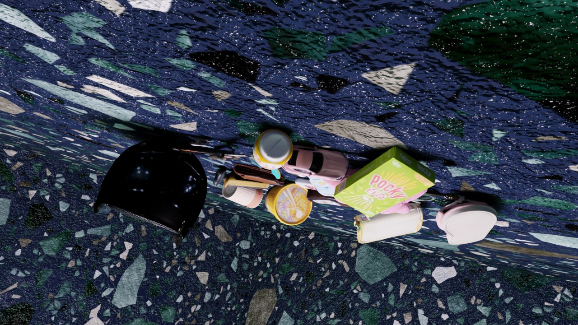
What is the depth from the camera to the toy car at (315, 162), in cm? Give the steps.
Edge pixels: (284, 163), (347, 171)
Actual span across the line of sight ~ 11.2 cm
Span in the image = sqrt((347 - 284)**2 + (171 - 163)**2) = 64 px
Focal length ~ 410 px
Distance from the camera = focal length * actual span / span in the image = 410 * 11.2 / 64 = 71.8 cm
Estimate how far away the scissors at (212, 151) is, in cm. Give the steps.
Edge pixels: (172, 148), (252, 156)
Actual span across the line of sight ~ 17.1 cm
Span in the image = sqrt((252 - 172)**2 + (156 - 148)**2) = 80 px
Distance from the camera = focal length * actual span / span in the image = 410 * 17.1 / 80 = 87.6 cm
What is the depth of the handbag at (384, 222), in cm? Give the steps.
Edge pixels: (356, 231), (423, 216)
Actual span across the line of sight ~ 16.6 cm
Span in the image = sqrt((423 - 356)**2 + (231 - 216)**2) = 69 px
Distance from the camera = focal length * actual span / span in the image = 410 * 16.6 / 69 = 98.6 cm
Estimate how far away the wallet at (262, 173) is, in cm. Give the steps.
Edge pixels: (233, 169), (284, 179)
Actual span across the line of sight ~ 13.9 cm
Span in the image = sqrt((284 - 233)**2 + (179 - 169)**2) = 52 px
Distance from the camera = focal length * actual span / span in the image = 410 * 13.9 / 52 = 109.6 cm
